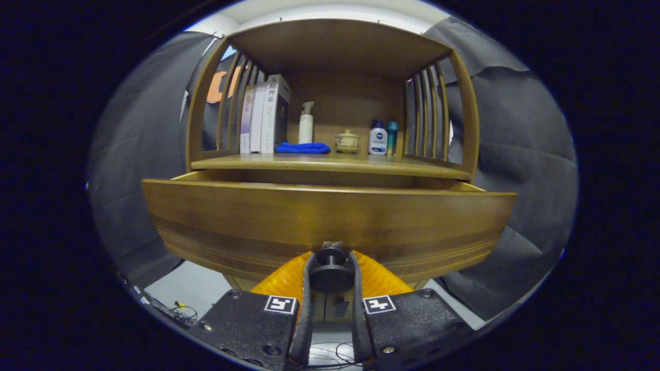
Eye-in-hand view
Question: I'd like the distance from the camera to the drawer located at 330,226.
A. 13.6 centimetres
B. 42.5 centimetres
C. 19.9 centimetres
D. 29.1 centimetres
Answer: A

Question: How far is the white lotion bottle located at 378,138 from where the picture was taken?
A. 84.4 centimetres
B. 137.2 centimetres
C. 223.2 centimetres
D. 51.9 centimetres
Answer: D

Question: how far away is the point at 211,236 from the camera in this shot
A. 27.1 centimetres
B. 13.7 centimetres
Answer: B

